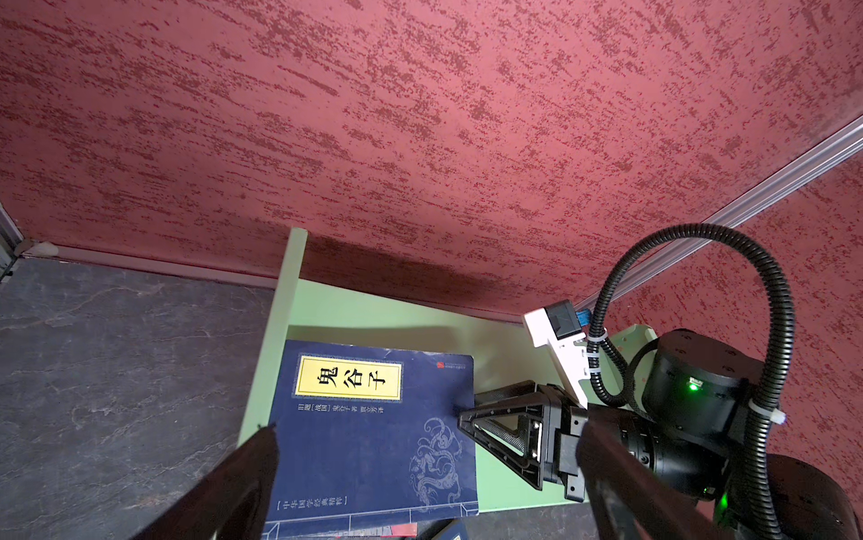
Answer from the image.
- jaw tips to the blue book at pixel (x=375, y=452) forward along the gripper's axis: 3.9 in
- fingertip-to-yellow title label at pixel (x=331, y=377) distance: 7.7 in
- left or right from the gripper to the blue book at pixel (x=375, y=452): left
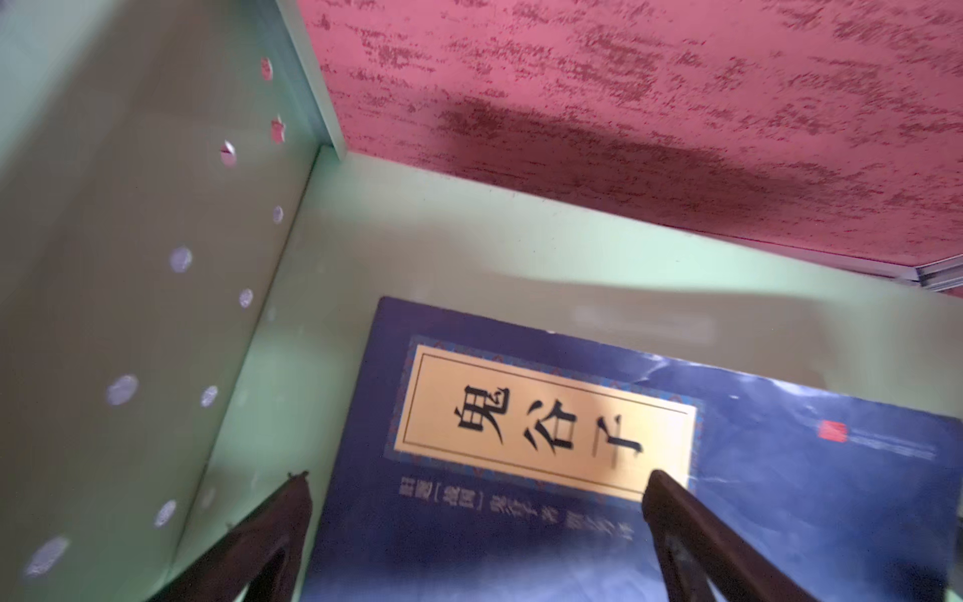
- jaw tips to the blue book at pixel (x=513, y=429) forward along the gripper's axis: 0.5 in
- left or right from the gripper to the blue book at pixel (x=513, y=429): right
